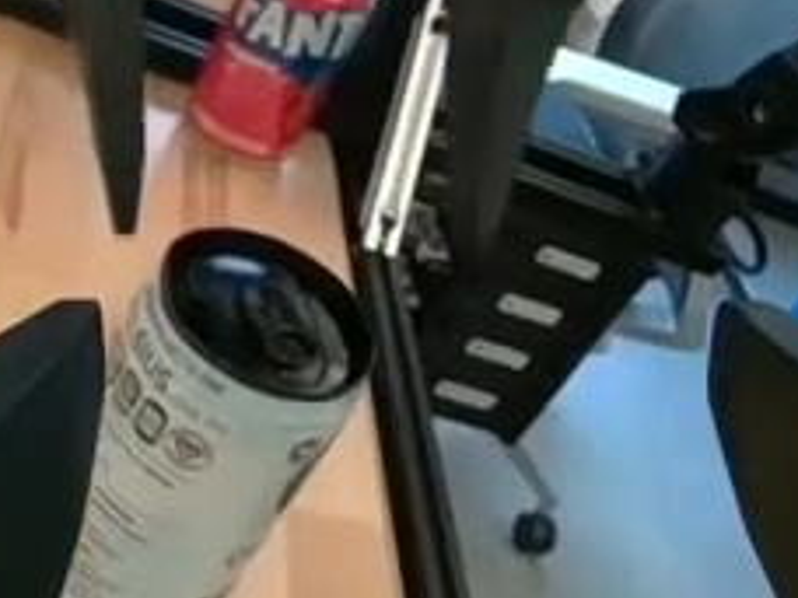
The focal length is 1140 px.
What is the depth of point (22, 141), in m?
0.546
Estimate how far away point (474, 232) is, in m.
0.243
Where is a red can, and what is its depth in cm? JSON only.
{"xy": [299, 15], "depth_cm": 56.8}
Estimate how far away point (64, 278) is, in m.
0.481
